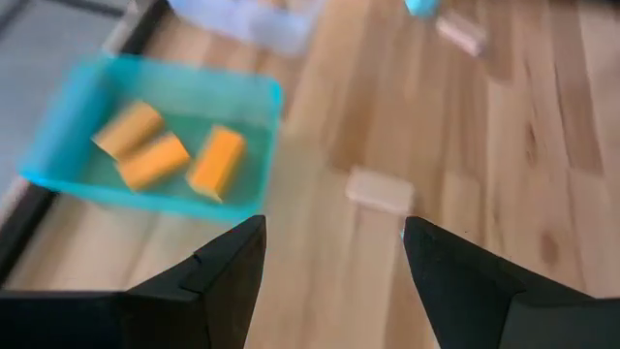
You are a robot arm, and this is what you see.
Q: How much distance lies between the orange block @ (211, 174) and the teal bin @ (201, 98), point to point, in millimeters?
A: 91mm
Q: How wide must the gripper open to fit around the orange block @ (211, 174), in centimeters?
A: 3cm
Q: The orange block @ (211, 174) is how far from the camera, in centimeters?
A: 28cm
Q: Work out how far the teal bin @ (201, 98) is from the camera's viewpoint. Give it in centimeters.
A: 32cm
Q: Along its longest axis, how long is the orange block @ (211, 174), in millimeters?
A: 65mm
